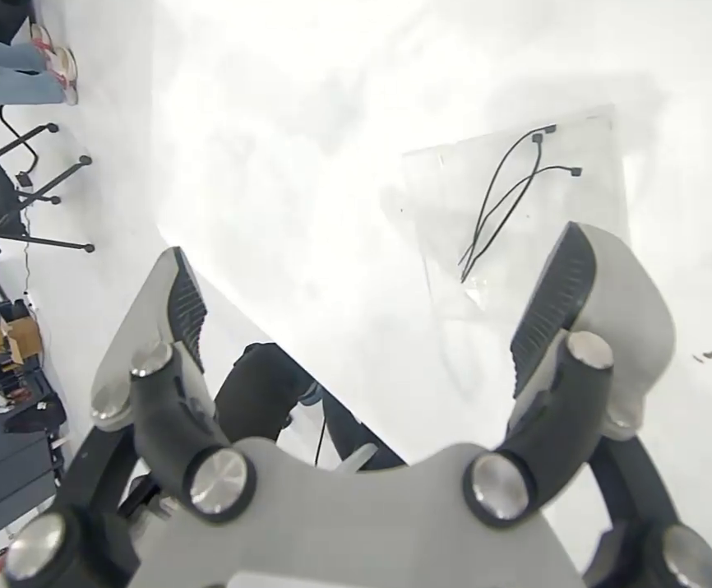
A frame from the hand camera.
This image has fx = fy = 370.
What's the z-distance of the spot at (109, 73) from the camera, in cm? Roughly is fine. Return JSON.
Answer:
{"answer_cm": 164}
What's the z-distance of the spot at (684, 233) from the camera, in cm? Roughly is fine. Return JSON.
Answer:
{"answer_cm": 16}
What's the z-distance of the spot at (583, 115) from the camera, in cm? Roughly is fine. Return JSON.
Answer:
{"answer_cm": 16}
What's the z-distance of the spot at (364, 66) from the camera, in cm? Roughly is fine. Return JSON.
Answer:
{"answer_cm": 21}
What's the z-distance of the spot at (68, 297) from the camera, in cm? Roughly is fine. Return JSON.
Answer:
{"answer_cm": 307}
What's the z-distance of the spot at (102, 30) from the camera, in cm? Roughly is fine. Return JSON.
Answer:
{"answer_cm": 155}
